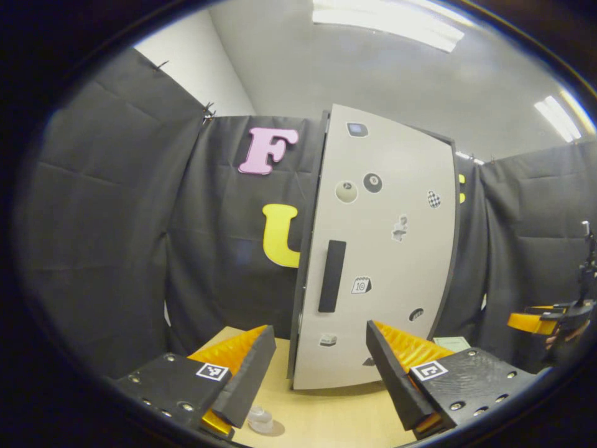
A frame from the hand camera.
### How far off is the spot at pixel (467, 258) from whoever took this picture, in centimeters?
About 53.3 cm

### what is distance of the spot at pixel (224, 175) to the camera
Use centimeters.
About 61.2 cm

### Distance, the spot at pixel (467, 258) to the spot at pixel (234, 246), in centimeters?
About 83.2 cm

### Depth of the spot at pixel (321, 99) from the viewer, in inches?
About 50.4 in

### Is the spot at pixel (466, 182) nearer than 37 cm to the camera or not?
No

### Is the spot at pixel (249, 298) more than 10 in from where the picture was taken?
Yes

